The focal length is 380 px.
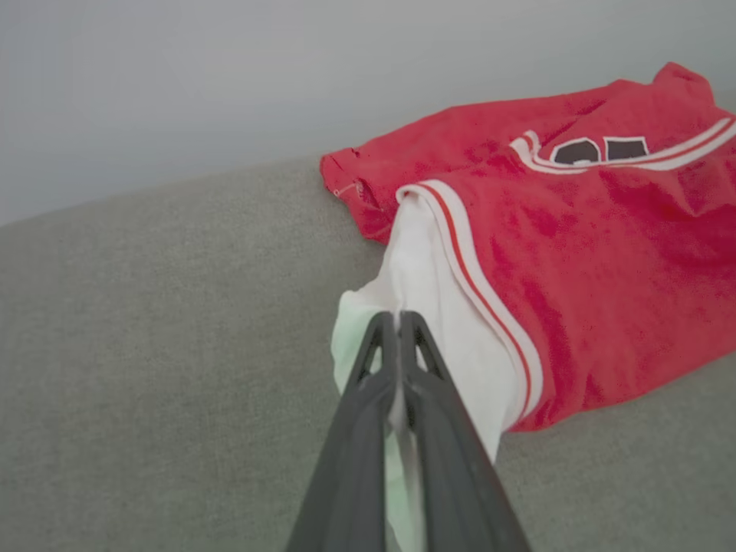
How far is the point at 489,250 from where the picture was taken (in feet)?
0.619

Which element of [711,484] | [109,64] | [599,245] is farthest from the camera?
[109,64]

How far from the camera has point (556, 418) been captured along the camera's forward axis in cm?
17.2

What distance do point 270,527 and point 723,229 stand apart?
285 millimetres

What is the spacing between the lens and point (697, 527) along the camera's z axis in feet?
0.493

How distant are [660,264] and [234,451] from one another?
25.1 centimetres

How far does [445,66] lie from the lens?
359 mm

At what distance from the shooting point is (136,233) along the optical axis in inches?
10.15

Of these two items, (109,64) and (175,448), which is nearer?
(175,448)

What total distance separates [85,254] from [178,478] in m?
0.162

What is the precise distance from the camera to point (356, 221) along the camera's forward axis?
239 mm

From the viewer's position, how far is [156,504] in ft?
0.597

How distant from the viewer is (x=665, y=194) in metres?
0.205

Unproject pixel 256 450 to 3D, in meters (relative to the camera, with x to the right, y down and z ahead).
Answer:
(-0.053, 0.084, 0.188)

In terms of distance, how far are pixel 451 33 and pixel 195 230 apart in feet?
0.918

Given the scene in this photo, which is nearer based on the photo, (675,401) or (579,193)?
(675,401)

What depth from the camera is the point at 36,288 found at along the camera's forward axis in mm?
250

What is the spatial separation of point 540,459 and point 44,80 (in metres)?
0.450

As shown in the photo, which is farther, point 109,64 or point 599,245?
point 109,64

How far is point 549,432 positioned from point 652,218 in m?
0.144

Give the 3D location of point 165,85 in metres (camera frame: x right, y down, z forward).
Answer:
(-0.176, -0.167, 0.334)

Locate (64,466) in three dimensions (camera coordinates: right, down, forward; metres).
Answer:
(-0.151, 0.095, 0.195)

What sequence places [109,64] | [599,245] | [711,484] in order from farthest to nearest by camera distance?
[109,64] → [599,245] → [711,484]
